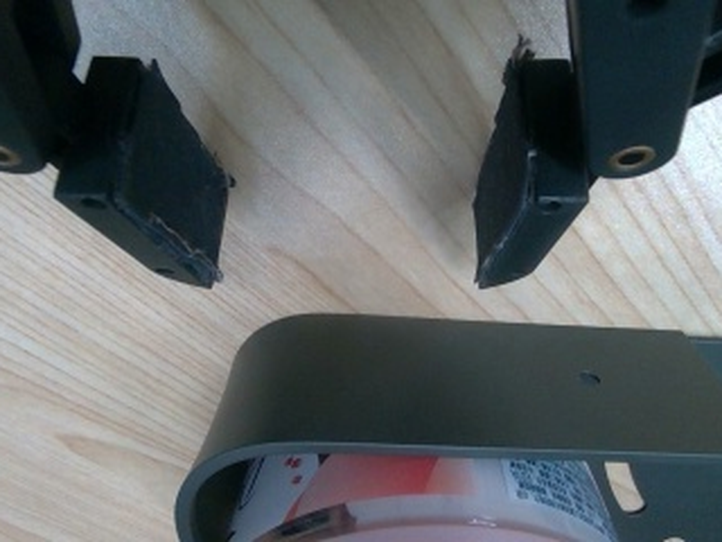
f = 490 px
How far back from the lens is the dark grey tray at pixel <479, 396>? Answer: Estimated at 10.1cm.
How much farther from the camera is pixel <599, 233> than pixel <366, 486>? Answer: 2.0cm.
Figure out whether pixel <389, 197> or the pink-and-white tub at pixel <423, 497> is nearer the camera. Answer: That would be the pink-and-white tub at pixel <423, 497>.
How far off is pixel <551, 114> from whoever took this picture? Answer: 6.4cm from the camera.
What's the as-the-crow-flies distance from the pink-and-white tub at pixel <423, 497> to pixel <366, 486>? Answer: Close to 1.1cm.
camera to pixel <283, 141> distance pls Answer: 10.4cm.
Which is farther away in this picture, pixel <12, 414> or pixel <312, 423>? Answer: Probably pixel <12, 414>.
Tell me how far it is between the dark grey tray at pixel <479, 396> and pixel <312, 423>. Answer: Roughly 3.5cm.
